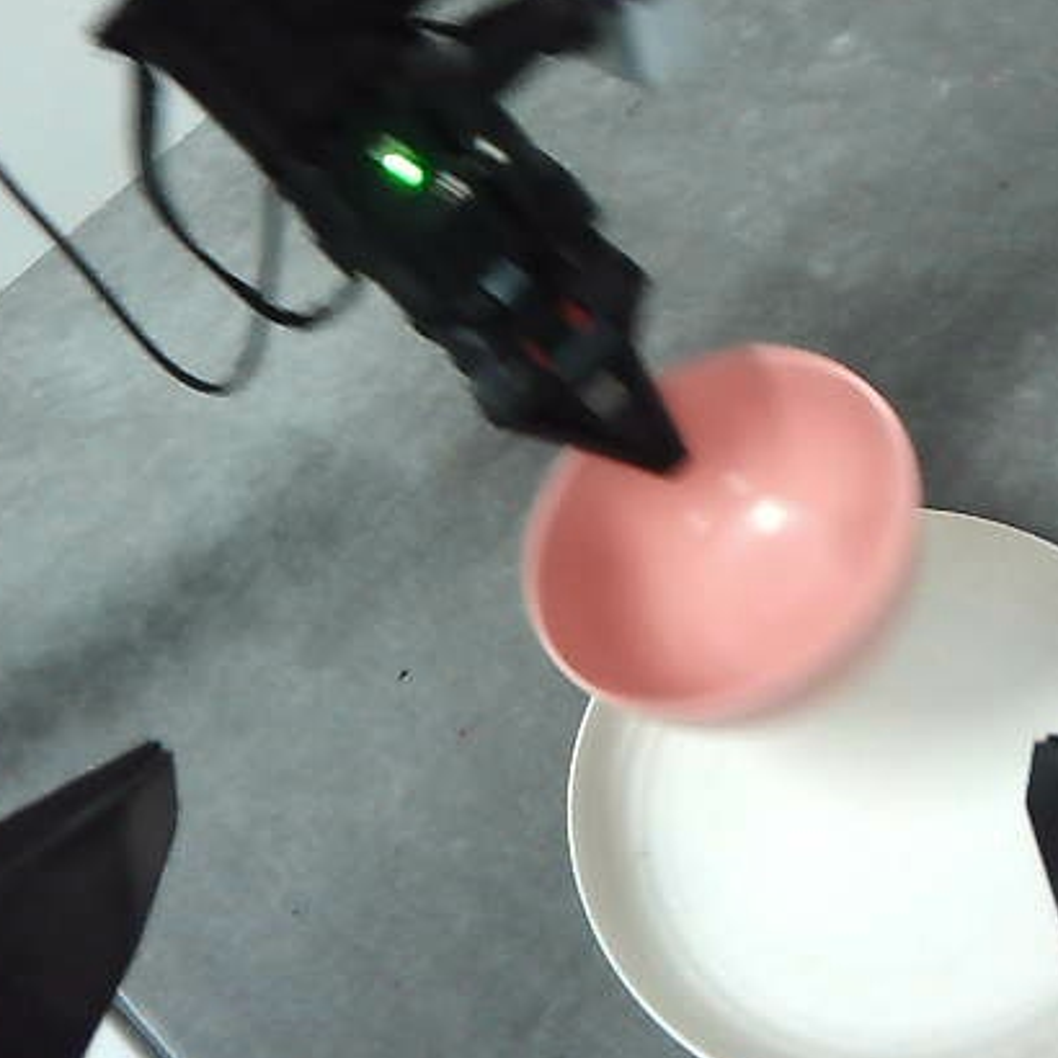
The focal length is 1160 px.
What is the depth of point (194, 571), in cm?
56.0
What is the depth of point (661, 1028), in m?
0.34
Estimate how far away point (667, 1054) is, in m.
0.36
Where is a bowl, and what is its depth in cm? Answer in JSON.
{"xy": [723, 540], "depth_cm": 38.3}
